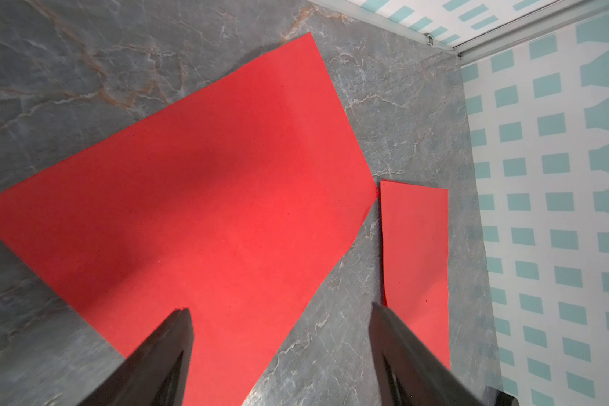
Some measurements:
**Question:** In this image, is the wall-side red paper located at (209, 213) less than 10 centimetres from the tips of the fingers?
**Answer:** yes

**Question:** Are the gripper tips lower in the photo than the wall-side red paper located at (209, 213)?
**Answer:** yes

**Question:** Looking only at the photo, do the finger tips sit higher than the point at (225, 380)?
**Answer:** yes

